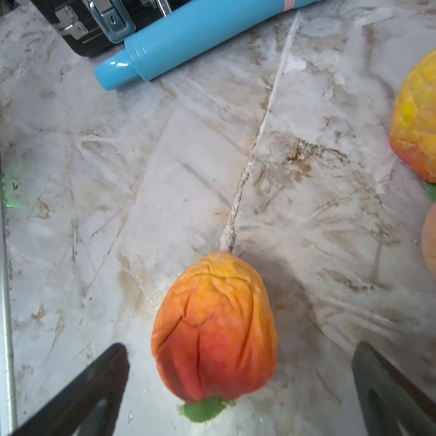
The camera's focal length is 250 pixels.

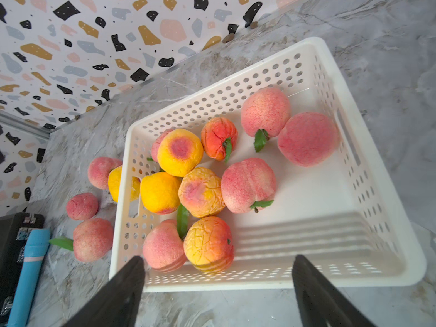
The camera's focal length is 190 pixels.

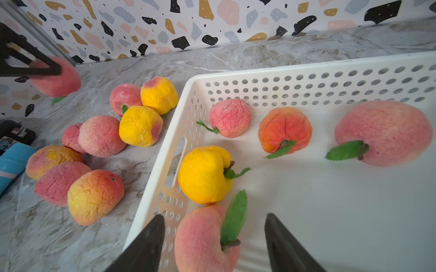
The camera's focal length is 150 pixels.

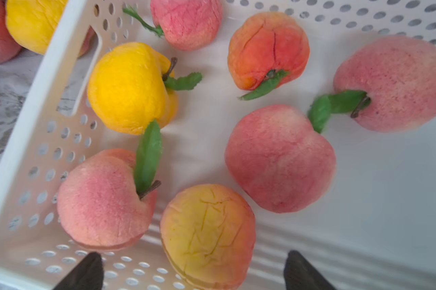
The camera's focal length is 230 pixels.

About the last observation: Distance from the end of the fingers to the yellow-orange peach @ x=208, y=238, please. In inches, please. 1.9
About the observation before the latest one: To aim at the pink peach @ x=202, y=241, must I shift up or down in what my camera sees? down
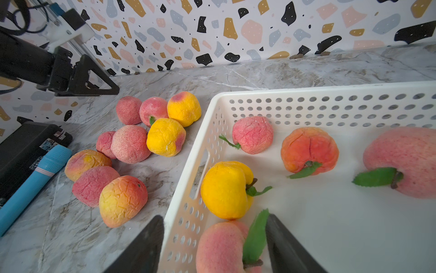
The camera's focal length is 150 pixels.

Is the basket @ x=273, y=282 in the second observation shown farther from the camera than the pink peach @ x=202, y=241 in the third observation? Yes.
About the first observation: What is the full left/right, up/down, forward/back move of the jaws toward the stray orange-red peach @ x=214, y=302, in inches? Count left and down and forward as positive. [+0.5, -0.2, +0.8]
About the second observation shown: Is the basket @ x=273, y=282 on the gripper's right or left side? right
